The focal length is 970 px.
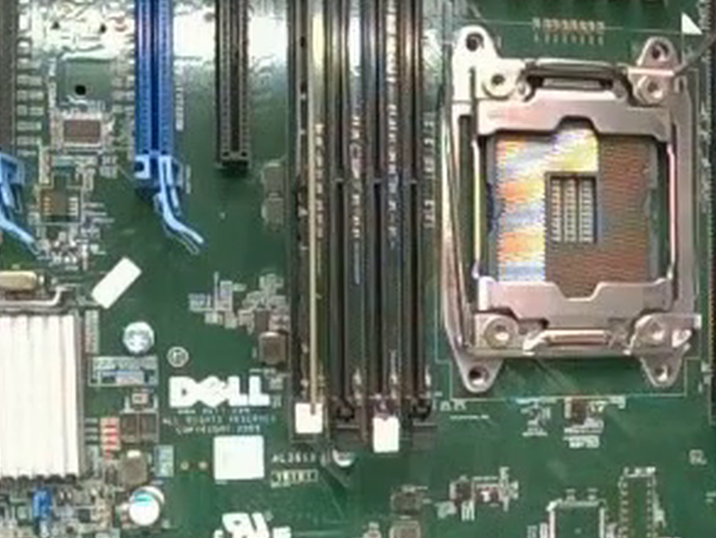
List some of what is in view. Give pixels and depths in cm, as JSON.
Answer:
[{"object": "green motherboard", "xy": [257, 475], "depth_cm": 26.3}, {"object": "open processor socket", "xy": [570, 211], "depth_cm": 27.7}]

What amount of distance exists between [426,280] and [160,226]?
7.4 centimetres

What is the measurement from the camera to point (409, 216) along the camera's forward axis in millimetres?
269

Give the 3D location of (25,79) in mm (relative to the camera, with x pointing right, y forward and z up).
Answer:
(-87, 264, 49)

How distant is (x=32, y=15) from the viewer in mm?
265

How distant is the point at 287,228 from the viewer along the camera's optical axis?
0.882 feet

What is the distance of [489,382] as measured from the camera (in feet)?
0.891

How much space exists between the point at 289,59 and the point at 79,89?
56 millimetres

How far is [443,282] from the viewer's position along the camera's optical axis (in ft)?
0.894

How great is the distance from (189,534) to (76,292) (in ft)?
0.235

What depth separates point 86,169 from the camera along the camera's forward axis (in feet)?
0.866

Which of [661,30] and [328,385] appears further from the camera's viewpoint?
[661,30]

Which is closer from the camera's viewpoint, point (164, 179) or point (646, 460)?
point (164, 179)

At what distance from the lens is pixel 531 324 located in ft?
0.895

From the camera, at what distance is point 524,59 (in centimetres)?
27.6

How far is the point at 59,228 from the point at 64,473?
0.211 feet

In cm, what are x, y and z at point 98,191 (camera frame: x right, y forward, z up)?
(-6.9, 26.4, 2.0)

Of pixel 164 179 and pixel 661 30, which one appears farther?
pixel 661 30
